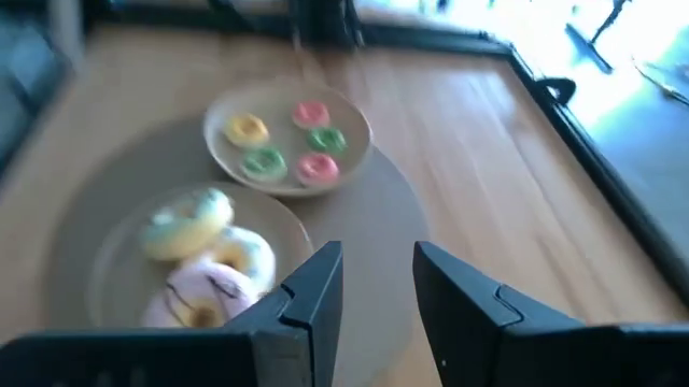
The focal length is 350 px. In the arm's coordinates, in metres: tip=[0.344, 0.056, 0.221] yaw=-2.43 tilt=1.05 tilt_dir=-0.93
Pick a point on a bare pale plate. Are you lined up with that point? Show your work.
Bare pale plate: at (269, 100)
Where the gripper would land if it went straight down: below the image
Error right in the image ~ -0.093 m
Error up in the image ~ 0.333 m
Image right, in the arm's axes = (cos(yaw), sin(yaw)) = (cos(-2.43), sin(-2.43)) = (-0.757, -0.653)
Image up, in the arm's axes = (-sin(yaw), cos(yaw)) = (0.653, -0.757)
Move = error right * image right + error up * image up = -0.093 * (-0.757, -0.653) + 0.333 * (0.653, -0.757) = (0.288, -0.191) m
New position = tip + move = (0.344, 0.056) + (0.288, -0.191) = (0.632, -0.135) m
Length of the move = sqrt(0.288**2 + (-0.191)**2) = 0.346 m
Lined up (within 0.02 m)? 0.346 >= 0.02, so no
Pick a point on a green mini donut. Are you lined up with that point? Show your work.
Green mini donut: at (326, 140)
Where the gripper would land if it went straight down: below the image
Error right in the image ~ -0.016 m
Error up in the image ~ 0.268 m
Image right, in the arm's axes = (cos(yaw), sin(yaw)) = (cos(-2.43), sin(-2.43)) = (-0.757, -0.653)
Image up, in the arm's axes = (-sin(yaw), cos(yaw)) = (0.653, -0.757)
Move = error right * image right + error up * image up = -0.016 * (-0.757, -0.653) + 0.268 * (0.653, -0.757) = (0.187, -0.192) m
New position = tip + move = (0.344, 0.056) + (0.187, -0.192) = (0.531, -0.136) m
Length of the move = sqrt(0.187**2 + (-0.192)**2) = 0.268 m
Lined up (within 0.02 m)? 0.268 >= 0.02, so no
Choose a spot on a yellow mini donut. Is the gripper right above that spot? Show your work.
Yellow mini donut: at (248, 134)
Where the gripper would land if it went straight down: below the image
Error right in the image ~ -0.108 m
Error up in the image ~ 0.262 m
Image right, in the arm's axes = (cos(yaw), sin(yaw)) = (cos(-2.43), sin(-2.43)) = (-0.757, -0.653)
Image up, in the arm's axes = (-sin(yaw), cos(yaw)) = (0.653, -0.757)
Move = error right * image right + error up * image up = -0.108 * (-0.757, -0.653) + 0.262 * (0.653, -0.757) = (0.253, -0.128) m
New position = tip + move = (0.344, 0.056) + (0.253, -0.128) = (0.597, -0.072) m
Length of the move = sqrt(0.253**2 + (-0.128)**2) = 0.284 m
Lined up (within 0.02 m)? 0.284 >= 0.02, so no
